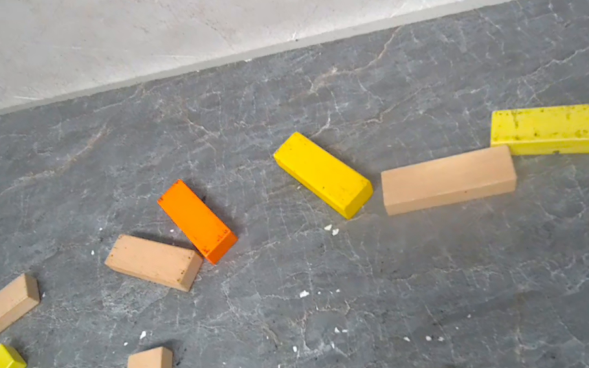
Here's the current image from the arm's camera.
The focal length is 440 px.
Could you work out the distance between the point at (177, 67) and the point at (560, 140)? Answer in a sentence. Answer: Measured in 3D, the distance from the point at (177, 67) to the point at (560, 140) is 0.443 m.
dist the point at (553, 178) to the point at (402, 349)? Answer in a sentence. Answer: As the crow flies, the point at (553, 178) to the point at (402, 349) is 0.152 m.
distance camera the point at (177, 67)
Answer in a sentence. Answer: Relative to the camera, the point at (177, 67) sits at a depth of 0.576 m.
Give the depth of the point at (567, 24) relative to the camera. Answer in a sentence. Answer: In camera coordinates, the point at (567, 24) has a depth of 0.368 m.
Does the point at (553, 178) lie beyond 0.19 m of the camera? (yes/no) Answer: yes
Distance of the point at (560, 140) from the lens? Answer in a sentence. Answer: The camera depth at the point at (560, 140) is 0.294 m.
